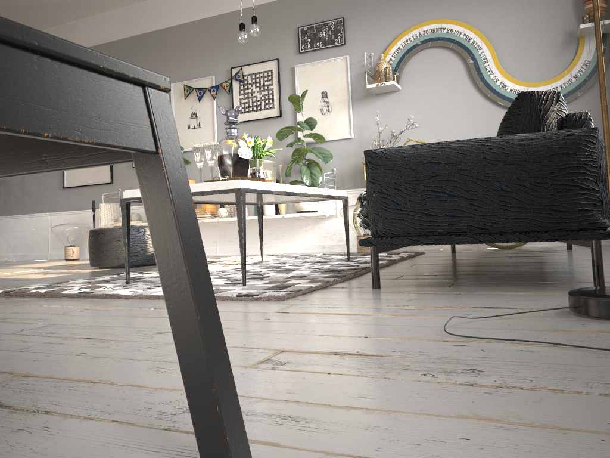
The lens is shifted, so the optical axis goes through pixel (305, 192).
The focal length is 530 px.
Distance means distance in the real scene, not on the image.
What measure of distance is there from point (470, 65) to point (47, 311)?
390 centimetres

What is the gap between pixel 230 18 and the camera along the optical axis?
5.72 meters

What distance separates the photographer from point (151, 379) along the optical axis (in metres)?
1.02

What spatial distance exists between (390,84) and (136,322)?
355 centimetres

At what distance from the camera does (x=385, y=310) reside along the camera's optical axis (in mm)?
1662

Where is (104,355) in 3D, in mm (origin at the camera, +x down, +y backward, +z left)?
(385, -1248, 475)

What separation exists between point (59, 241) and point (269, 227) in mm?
3009

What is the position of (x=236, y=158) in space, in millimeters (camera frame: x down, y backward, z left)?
(-170, -2586, 335)

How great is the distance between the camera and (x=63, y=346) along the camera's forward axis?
4.53 ft

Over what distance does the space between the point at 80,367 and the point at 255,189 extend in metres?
1.47

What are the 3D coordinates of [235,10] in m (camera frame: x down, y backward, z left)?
(-1.97, -5.70, 0.76)

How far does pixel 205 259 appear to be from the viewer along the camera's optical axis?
577mm

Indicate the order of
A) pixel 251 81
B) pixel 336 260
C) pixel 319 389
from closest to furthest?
pixel 319 389 → pixel 336 260 → pixel 251 81

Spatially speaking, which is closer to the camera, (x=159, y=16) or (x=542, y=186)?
(x=542, y=186)

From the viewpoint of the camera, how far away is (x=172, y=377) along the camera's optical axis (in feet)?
3.36

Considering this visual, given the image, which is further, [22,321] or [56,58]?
[22,321]

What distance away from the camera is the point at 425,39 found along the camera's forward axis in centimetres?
480

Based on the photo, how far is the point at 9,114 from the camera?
15.8 inches

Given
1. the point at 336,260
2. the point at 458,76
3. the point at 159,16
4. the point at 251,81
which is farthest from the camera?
the point at 159,16

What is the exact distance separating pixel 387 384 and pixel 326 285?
56.5 inches

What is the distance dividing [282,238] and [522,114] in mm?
3452

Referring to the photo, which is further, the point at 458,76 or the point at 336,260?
the point at 458,76

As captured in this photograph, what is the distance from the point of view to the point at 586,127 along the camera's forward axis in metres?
2.09
